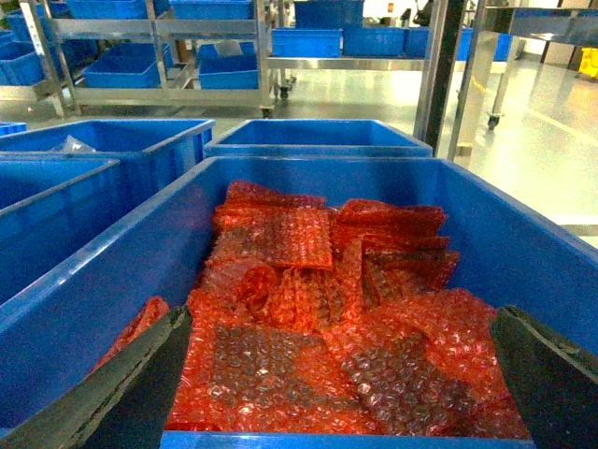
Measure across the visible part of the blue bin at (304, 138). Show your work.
Actual span ≈ 35.7 cm
Opposite edges: (218, 138), (414, 138)
Span in the image = 414 − 218 = 196 px
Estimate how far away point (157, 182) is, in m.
0.628
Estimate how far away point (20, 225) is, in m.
0.352
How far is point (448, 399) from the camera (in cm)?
22.2
